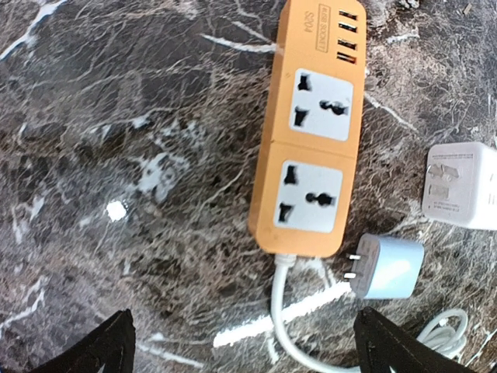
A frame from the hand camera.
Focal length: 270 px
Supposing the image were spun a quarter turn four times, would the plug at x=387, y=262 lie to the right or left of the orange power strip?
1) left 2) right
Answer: 2
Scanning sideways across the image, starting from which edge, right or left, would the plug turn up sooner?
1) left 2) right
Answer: 2
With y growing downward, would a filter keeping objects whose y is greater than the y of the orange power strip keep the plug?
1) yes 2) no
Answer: 1
